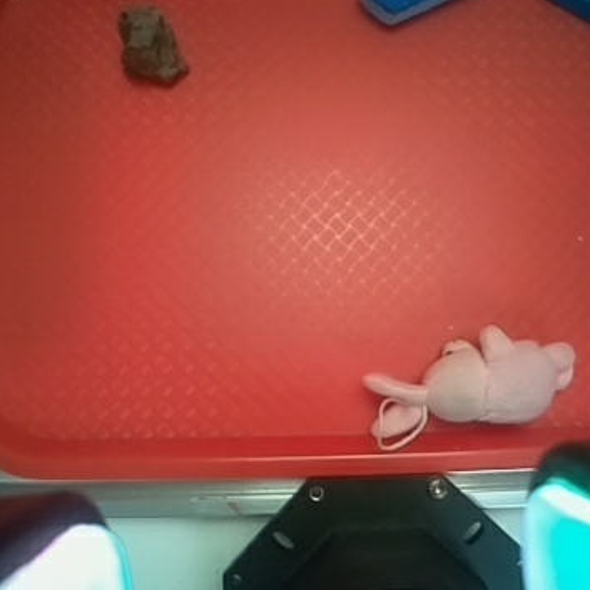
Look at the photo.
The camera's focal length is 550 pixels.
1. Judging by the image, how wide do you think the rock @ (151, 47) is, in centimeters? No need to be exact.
The width across the rock @ (151, 47) works out to 3 centimeters.
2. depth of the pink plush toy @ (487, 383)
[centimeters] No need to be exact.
The pink plush toy @ (487, 383) appears at a camera distance of 26 centimeters.
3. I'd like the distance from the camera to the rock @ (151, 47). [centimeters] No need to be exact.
The z-distance from the camera to the rock @ (151, 47) is 26 centimeters.
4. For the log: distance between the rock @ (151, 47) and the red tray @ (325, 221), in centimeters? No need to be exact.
distance from the rock @ (151, 47) to the red tray @ (325, 221) is roughly 12 centimeters
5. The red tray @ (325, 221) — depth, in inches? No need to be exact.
The range from the camera to the red tray @ (325, 221) is 11 inches.
